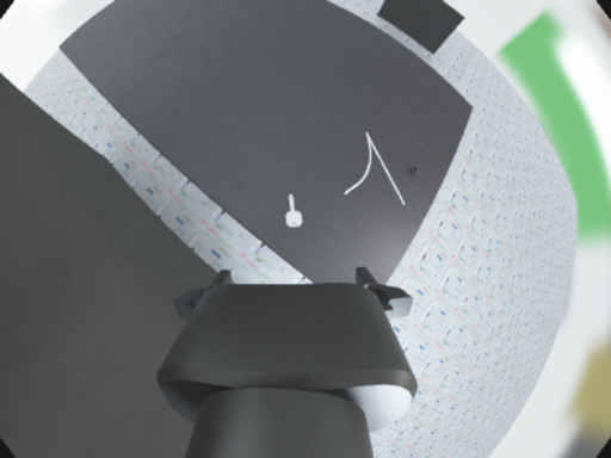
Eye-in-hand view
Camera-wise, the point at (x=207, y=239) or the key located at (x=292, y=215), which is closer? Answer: The key located at (x=292, y=215).
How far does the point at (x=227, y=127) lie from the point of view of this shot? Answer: 42.2 centimetres.
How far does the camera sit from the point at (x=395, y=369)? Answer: 6.2 centimetres.
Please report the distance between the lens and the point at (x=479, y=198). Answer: 169.7 centimetres.
